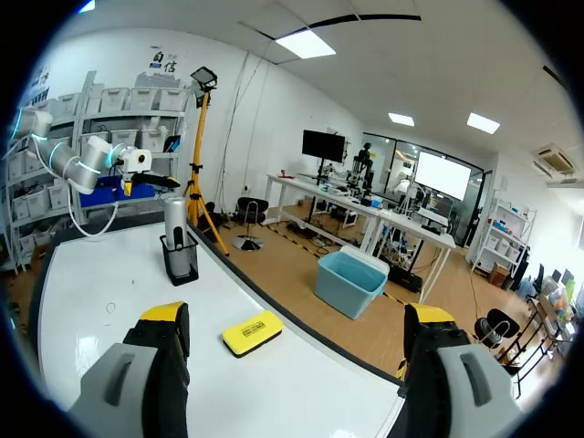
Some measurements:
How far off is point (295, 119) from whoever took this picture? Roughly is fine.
326 centimetres

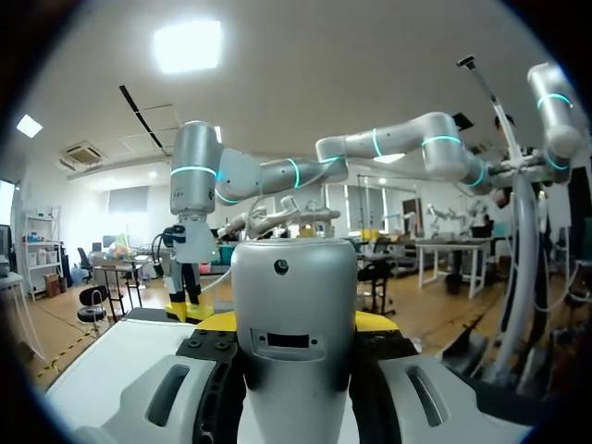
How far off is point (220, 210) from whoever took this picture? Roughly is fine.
442 centimetres

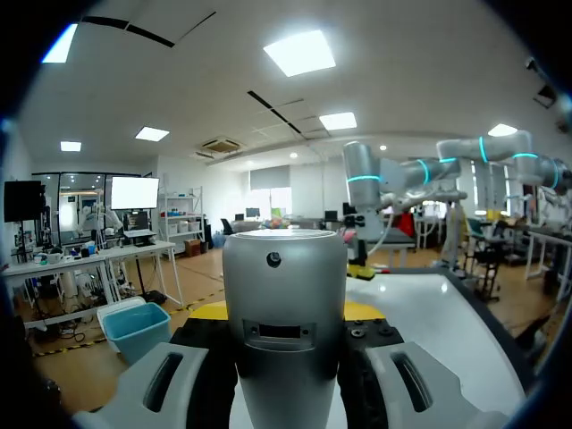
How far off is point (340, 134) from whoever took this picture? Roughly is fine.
366 centimetres

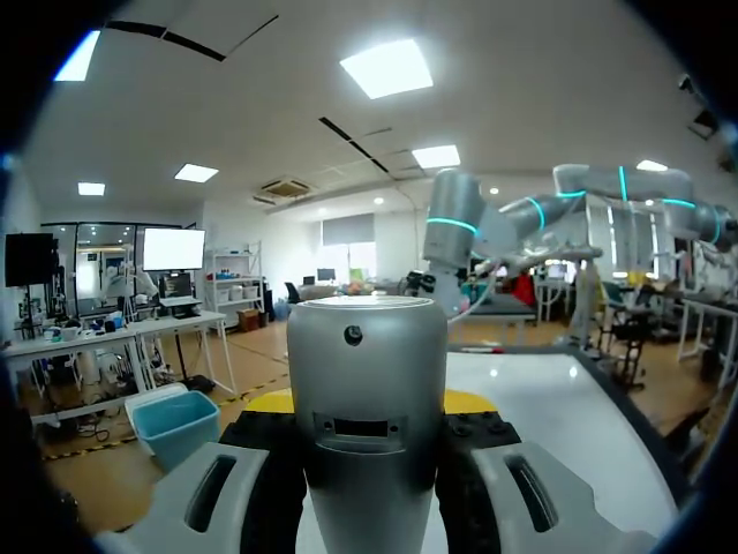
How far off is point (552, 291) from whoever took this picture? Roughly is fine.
397 centimetres

